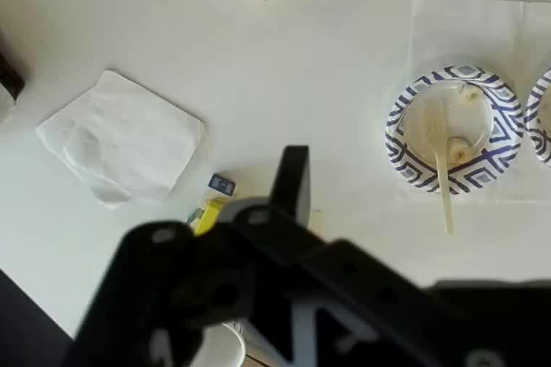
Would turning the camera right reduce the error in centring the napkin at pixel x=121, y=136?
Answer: No
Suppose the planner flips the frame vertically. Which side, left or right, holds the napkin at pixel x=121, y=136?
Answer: Left
